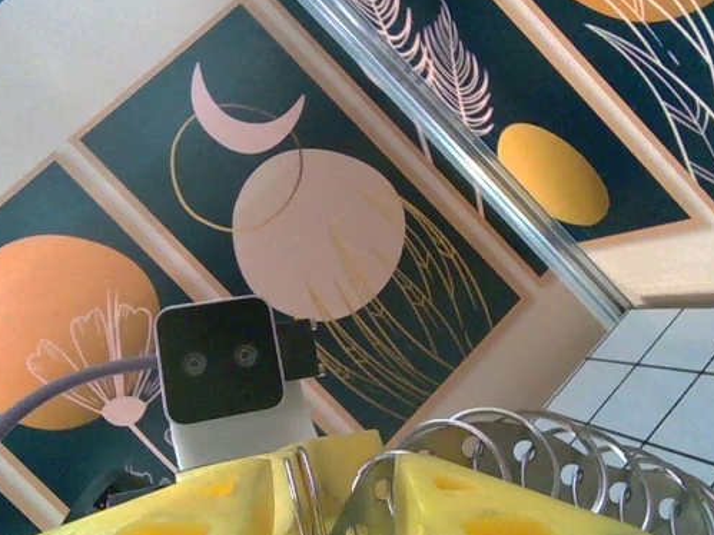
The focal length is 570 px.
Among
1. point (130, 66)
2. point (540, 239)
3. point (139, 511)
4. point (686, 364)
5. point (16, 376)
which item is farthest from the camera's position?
point (540, 239)

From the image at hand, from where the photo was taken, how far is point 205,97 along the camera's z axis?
80.2 centimetres

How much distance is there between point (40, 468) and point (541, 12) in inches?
31.93

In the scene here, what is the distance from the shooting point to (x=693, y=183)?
0.616 meters

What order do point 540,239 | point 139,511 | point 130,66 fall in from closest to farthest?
1. point 139,511
2. point 130,66
3. point 540,239

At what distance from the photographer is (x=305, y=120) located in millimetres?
832

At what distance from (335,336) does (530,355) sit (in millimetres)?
301

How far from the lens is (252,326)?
0.664ft

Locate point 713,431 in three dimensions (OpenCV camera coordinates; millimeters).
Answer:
(337, 155, 550)

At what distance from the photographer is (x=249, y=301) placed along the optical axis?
0.671ft

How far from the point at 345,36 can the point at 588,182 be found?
0.403 metres

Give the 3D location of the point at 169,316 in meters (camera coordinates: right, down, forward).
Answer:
(-0.066, 0.017, 0.195)

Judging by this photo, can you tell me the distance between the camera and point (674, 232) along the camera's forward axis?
0.693m

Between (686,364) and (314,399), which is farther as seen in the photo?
(314,399)

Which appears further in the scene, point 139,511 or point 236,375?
point 236,375

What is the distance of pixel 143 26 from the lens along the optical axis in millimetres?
788

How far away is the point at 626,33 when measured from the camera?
21.24 inches

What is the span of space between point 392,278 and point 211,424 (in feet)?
2.169

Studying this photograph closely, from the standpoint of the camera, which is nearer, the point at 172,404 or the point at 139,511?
the point at 139,511

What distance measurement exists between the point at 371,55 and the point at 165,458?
2.114 feet

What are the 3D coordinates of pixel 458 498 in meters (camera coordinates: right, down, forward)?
(0.013, 0.030, 0.073)

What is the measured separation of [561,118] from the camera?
2.254 ft

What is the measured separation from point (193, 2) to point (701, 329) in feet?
2.613
